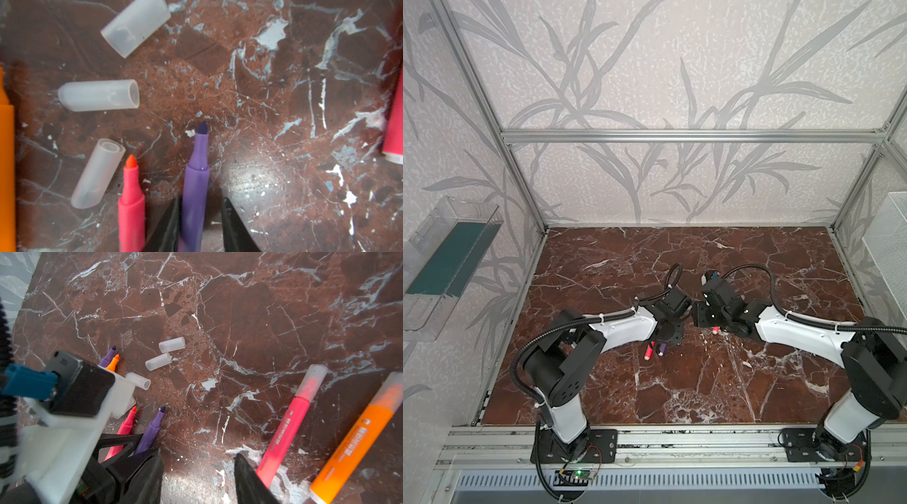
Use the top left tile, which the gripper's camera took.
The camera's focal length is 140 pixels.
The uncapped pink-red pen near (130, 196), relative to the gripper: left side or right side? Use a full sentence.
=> Relative to the end effector, the uncapped pink-red pen near (130, 196) falls on the left.
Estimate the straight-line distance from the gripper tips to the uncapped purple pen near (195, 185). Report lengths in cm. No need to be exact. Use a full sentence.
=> The uncapped purple pen near (195, 185) sits 2 centimetres from the gripper's fingertips.
